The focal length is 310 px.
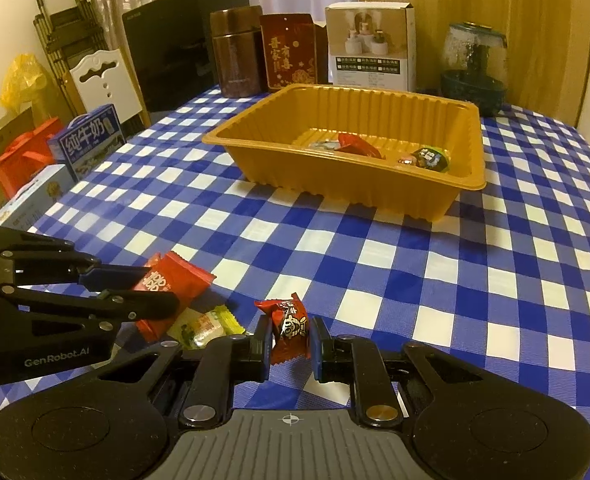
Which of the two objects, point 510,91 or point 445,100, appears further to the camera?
point 510,91

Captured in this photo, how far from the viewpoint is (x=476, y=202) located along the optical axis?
0.944ft

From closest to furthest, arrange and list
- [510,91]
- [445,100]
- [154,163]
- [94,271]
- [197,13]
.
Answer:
[94,271] < [445,100] < [154,163] < [510,91] < [197,13]

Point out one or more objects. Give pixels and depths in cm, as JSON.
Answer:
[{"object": "yellow-green wrapped sweet", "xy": [208, 325], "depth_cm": 20.5}, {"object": "smaller red twist-wrapped sweet", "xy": [291, 325], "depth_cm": 13.4}]

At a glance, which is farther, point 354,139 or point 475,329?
point 354,139

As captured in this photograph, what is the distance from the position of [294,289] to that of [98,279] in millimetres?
142

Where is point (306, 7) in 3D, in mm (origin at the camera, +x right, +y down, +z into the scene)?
(58, -1125, 1196)

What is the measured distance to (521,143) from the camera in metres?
0.382

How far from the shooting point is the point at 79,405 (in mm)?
48

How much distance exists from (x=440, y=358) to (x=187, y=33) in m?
0.942

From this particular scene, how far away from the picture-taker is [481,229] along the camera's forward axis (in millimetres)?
258

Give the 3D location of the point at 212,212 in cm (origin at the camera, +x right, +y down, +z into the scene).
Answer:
(-8.6, -2.9, 31.6)

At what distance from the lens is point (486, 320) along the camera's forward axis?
0.190 metres

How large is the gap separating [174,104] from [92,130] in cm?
28.0

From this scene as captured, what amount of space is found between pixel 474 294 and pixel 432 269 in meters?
0.040

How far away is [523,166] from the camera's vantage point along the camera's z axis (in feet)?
1.084

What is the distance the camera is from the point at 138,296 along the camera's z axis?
164mm

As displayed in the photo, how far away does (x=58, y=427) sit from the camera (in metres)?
0.039
